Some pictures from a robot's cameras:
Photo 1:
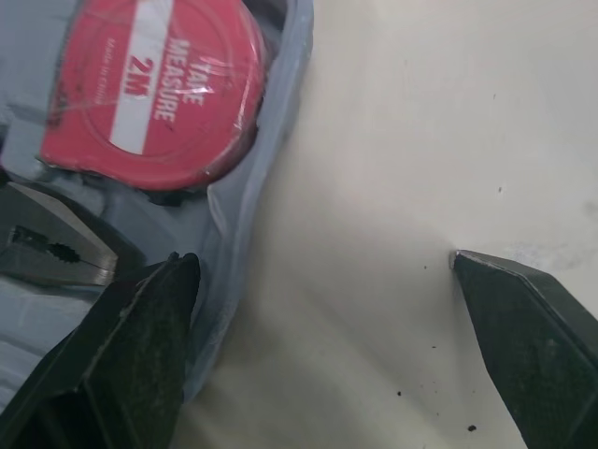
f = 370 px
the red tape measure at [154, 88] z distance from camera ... 0.085 meters.
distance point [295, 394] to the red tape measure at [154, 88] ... 0.090 meters.
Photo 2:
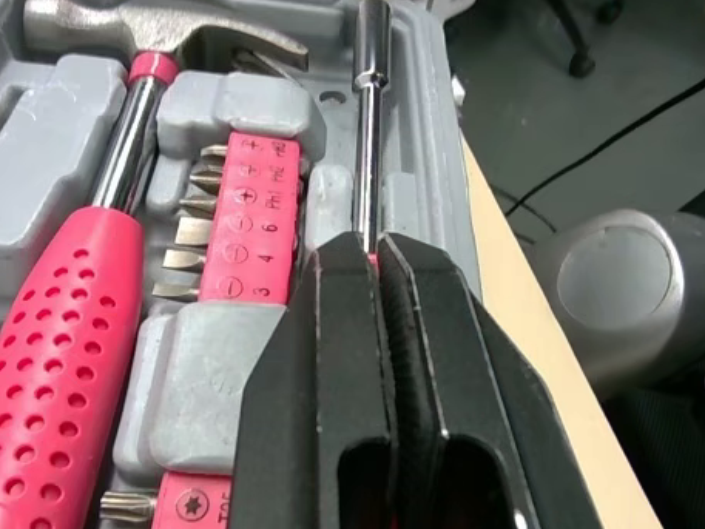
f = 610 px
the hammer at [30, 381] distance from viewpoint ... 0.094 meters.
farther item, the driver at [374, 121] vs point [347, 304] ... The driver at [374, 121].
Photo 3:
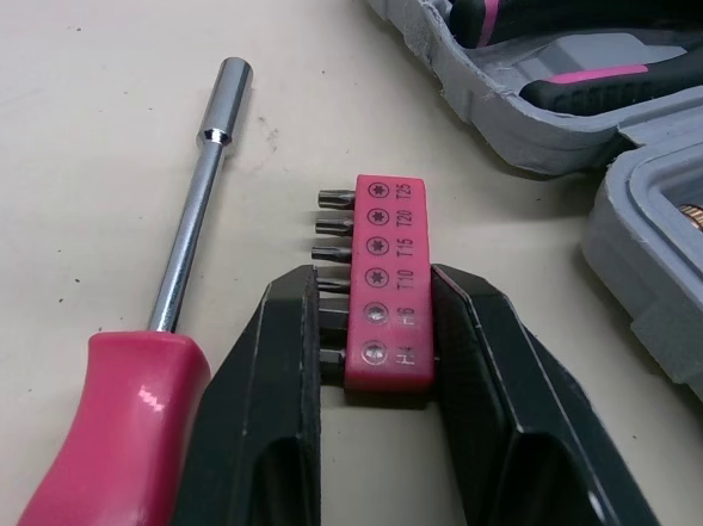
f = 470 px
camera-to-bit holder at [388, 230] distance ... 0.101 meters.
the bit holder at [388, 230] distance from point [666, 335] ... 0.057 meters.
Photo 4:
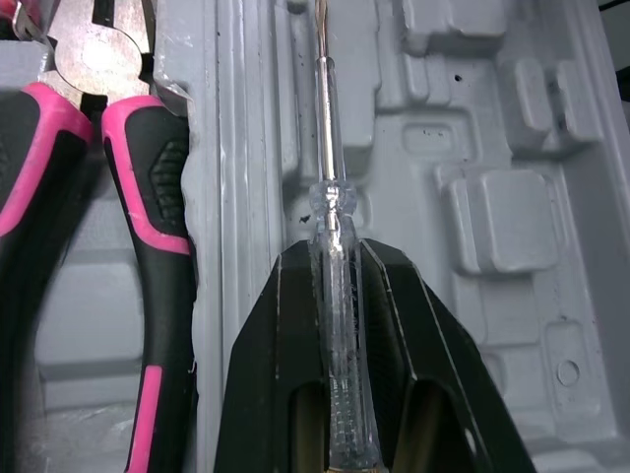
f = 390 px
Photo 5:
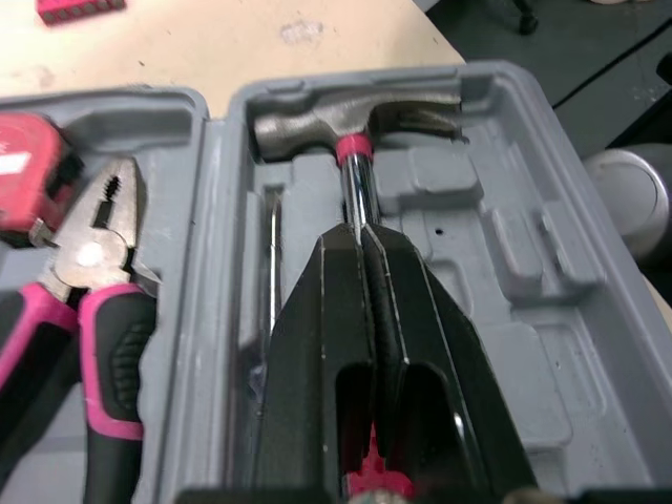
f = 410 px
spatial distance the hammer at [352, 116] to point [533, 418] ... 0.110 meters.
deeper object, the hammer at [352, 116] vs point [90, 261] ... The hammer at [352, 116].
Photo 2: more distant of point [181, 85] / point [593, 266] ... Point [593, 266].
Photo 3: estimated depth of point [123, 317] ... 0.098 meters.
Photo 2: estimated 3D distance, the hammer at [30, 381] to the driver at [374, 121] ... 0.091 meters.
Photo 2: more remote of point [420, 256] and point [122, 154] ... Point [122, 154].
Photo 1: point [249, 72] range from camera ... 0.083 meters.
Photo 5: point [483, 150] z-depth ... 0.153 meters.
